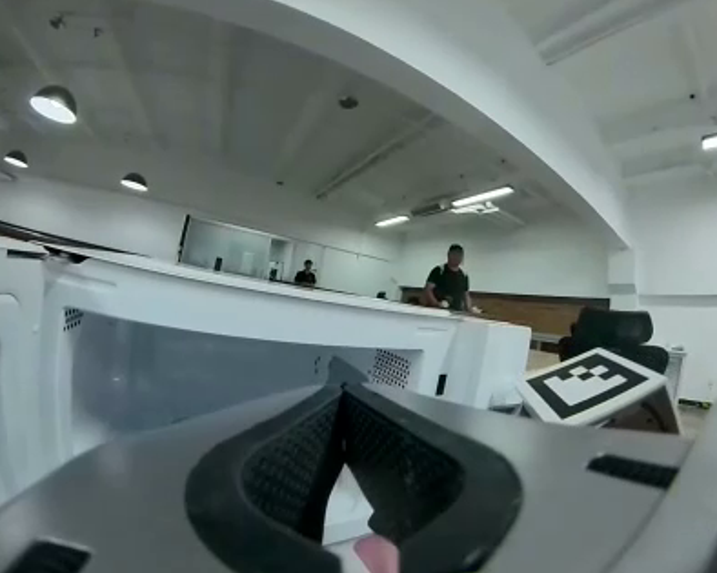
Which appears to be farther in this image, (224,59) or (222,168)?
(222,168)

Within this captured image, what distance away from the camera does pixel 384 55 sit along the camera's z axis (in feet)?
3.40

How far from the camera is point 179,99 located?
2685mm

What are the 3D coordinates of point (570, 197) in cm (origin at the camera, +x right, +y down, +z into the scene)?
(200.8, -76.4, 216.4)

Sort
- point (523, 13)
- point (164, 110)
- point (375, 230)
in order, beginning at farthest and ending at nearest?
point (375, 230) > point (164, 110) > point (523, 13)

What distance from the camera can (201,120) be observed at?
3188 millimetres

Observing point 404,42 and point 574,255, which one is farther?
point 574,255

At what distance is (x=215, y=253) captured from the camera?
481.9cm

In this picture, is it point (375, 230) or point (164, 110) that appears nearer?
point (164, 110)

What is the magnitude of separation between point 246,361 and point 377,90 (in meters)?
3.13

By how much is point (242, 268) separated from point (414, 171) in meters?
3.62

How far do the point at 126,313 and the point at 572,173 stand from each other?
2.96 meters

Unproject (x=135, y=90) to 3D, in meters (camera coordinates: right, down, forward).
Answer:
(-2.967, -2.535, 2.389)

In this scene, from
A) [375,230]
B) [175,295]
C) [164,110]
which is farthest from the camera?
[375,230]

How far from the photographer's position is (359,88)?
2.53m

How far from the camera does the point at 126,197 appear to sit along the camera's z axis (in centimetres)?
389.2

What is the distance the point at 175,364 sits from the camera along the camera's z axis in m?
0.36

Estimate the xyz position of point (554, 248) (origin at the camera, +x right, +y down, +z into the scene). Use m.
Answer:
(3.365, -0.558, 4.202)

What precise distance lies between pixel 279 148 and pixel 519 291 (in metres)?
4.75

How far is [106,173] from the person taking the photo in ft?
11.69

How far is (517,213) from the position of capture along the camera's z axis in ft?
15.35

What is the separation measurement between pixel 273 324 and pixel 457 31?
2142mm

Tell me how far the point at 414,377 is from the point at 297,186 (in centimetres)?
538.3
